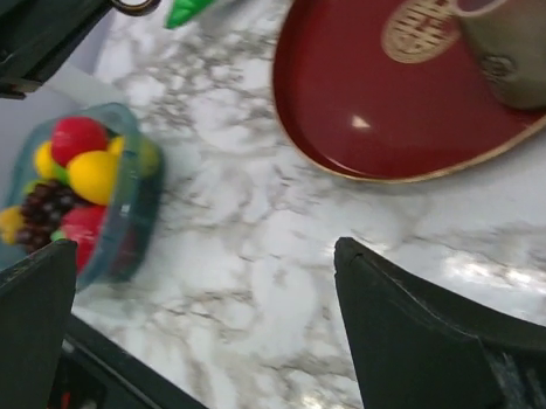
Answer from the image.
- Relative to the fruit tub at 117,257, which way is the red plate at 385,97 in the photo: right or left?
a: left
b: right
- b
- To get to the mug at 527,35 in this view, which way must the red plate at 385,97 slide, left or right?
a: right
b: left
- a
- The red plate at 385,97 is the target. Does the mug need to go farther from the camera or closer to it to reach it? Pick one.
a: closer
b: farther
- b
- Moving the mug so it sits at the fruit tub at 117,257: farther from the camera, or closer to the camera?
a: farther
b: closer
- a
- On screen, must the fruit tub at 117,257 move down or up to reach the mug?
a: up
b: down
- a
